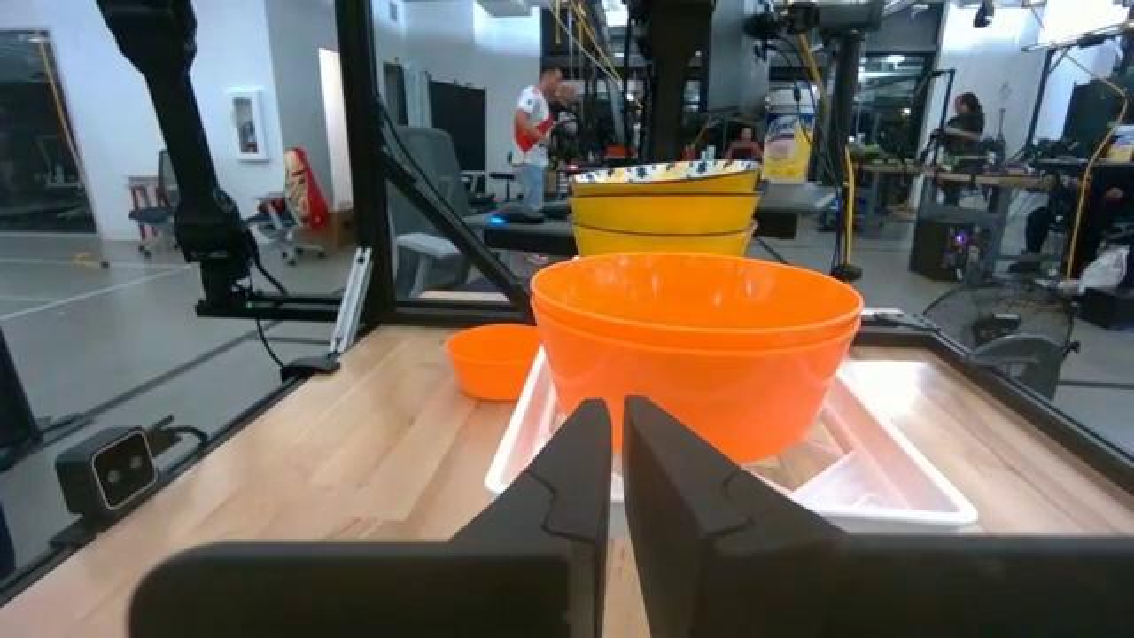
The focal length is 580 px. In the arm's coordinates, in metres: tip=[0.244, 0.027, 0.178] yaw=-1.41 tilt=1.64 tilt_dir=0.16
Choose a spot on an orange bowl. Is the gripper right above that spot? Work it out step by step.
Orange bowl: at (502, 365)
Spot straight below the gripper: below the picture
Error right in the picture ≈ -0.064 m
Error up in the picture ≈ 0.417 m
Picture right, in the arm's axes = (cos(yaw), sin(yaw)) = (cos(-1.41), sin(-1.41)) = (0.160, -0.987)
Picture up, in the arm's axes = (-sin(yaw), cos(yaw)) = (0.987, 0.160)
Move = error right × picture right + error up × picture up = -0.064 × (0.160, -0.987) + 0.417 × (0.987, 0.160) = (0.401, 0.130) m
Target = tip + move = (0.244, 0.027) + (0.401, 0.130) = (0.645, 0.157) m
Distance to move = √(0.401² + 0.130²) = 0.422 m
Lined up (within 0.02 m)? 0.422 ≥ 0.02, so no
